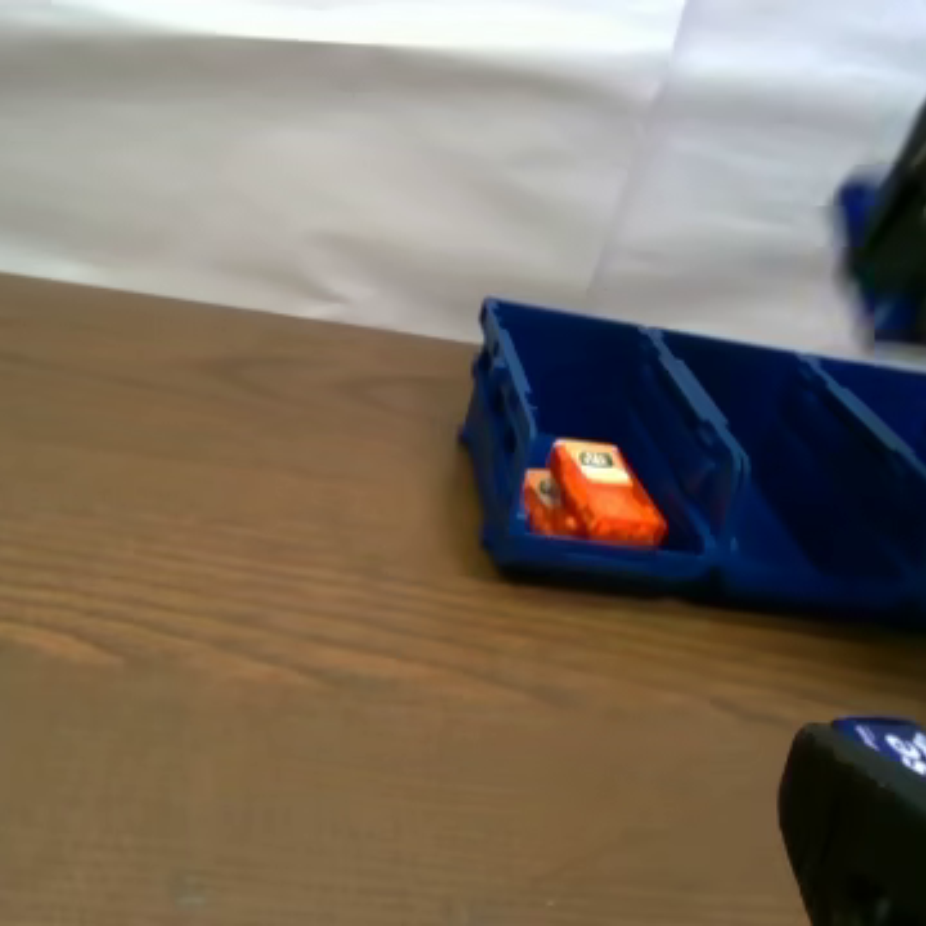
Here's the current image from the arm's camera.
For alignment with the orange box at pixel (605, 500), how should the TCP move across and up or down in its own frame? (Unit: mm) It's 94 mm to the right and 112 mm down.
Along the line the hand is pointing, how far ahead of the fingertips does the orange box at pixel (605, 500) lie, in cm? Roughly 27.2 cm ahead of the tips.
